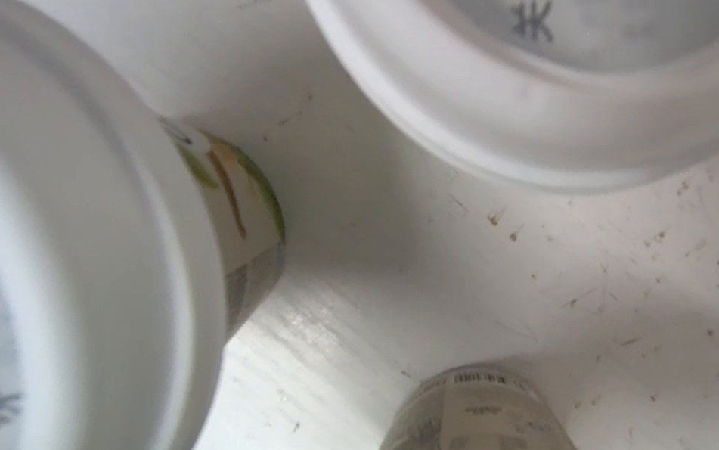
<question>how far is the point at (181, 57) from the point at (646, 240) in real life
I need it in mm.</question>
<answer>approx. 119mm</answer>
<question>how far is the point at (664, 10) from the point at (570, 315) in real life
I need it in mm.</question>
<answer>approx. 87mm</answer>
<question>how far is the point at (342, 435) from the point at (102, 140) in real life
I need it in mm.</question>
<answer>approx. 97mm</answer>
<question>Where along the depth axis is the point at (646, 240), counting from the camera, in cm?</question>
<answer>approx. 11.7cm</answer>
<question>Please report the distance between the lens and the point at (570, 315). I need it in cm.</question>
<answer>approx. 12.2cm</answer>
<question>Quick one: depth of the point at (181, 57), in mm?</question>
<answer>approx. 133mm</answer>
